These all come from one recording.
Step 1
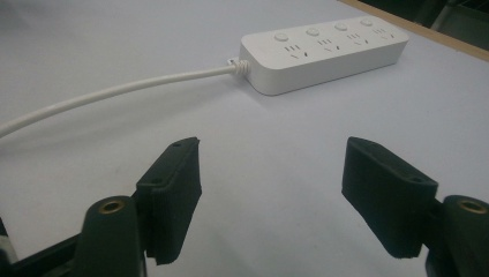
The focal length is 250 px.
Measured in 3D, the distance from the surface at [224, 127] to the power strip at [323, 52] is 12.7 centimeters.
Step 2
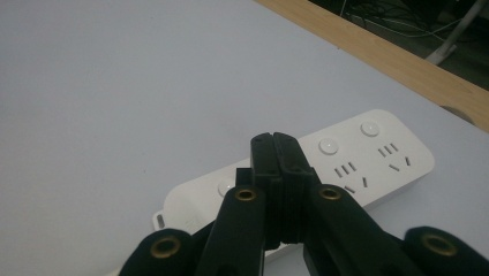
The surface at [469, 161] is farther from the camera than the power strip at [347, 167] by 4.3 centimeters.
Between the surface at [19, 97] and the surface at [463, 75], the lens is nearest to the surface at [19, 97].
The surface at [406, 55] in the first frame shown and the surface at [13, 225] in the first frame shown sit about 42.7 centimeters from each other.
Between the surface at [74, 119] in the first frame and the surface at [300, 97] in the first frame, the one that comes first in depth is the surface at [74, 119] in the first frame.
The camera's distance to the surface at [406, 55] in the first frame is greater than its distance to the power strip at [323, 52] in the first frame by 7.8 centimeters.
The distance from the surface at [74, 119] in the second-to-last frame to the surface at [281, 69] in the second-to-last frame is 18.2 centimeters.
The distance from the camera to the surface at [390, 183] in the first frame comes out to 7.5 centimeters.
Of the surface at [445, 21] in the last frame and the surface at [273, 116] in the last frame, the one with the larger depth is the surface at [445, 21] in the last frame.
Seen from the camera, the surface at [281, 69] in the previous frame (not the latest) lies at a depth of 22.5 centimeters.
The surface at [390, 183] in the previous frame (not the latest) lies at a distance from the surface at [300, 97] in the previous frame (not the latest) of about 18.2 centimeters.
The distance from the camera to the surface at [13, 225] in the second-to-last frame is 14.9 centimeters.
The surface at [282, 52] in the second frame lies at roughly 29.8 centimeters from the camera.
